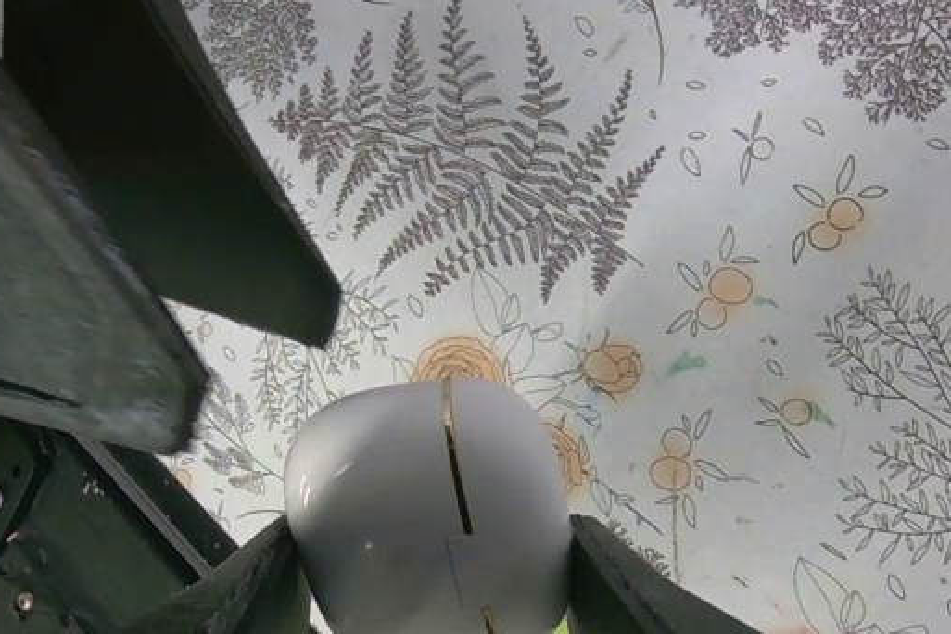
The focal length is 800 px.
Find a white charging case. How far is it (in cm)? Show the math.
Position in the image: (431, 523)
Edge pixels: (298, 547), (565, 504)
Apparent span = sqrt((565 - 298)^2 + (547 - 504)^2) = 270 px
Actual span: about 4.2 cm
Depth = focal length * actual span / apparent span = 800 * 4.2 / 270 = 12.4 cm
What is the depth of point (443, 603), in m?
0.124
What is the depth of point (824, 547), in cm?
23.7
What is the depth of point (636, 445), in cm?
26.1
